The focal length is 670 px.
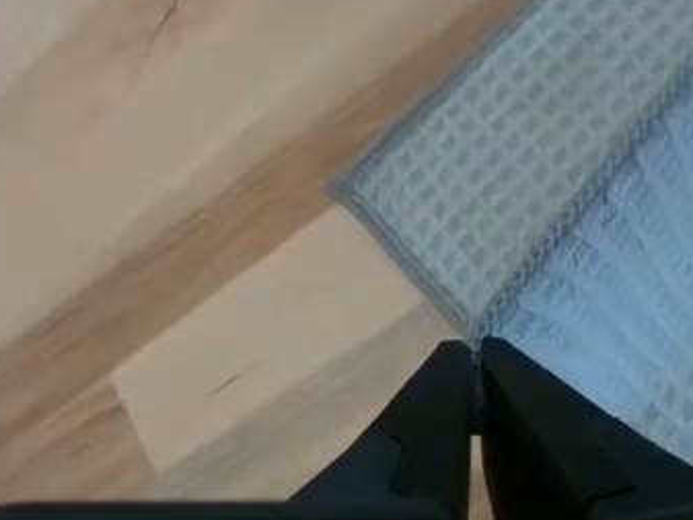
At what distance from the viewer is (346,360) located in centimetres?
22.3

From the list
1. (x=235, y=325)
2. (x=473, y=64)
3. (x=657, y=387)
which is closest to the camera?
(x=657, y=387)

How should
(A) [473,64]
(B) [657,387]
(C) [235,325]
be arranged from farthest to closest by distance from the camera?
(C) [235,325], (A) [473,64], (B) [657,387]

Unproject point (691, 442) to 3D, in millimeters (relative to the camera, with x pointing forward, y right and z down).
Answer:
(175, 95, 51)

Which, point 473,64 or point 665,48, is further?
point 473,64

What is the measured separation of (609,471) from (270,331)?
182mm

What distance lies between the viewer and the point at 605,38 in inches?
7.58

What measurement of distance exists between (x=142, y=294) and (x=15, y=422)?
0.08 metres

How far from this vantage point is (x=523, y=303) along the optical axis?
7.76 inches

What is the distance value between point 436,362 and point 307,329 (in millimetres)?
137

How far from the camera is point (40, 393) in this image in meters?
0.28

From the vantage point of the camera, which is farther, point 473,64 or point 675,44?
point 473,64

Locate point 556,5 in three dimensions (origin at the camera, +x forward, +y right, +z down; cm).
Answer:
(19.9, 6.5, -7.9)

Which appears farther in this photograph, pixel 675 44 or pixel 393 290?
pixel 393 290

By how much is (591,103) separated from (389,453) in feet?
0.52

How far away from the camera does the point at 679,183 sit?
182 mm

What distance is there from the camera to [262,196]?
0.24m

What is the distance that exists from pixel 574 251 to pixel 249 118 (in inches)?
4.87

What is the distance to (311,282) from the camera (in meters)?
0.23

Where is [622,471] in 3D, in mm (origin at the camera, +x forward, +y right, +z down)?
(61, 26, 20)

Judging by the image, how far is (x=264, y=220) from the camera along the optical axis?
238 mm

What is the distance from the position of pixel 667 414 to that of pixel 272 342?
12.9 cm

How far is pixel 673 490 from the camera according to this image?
0.06 meters
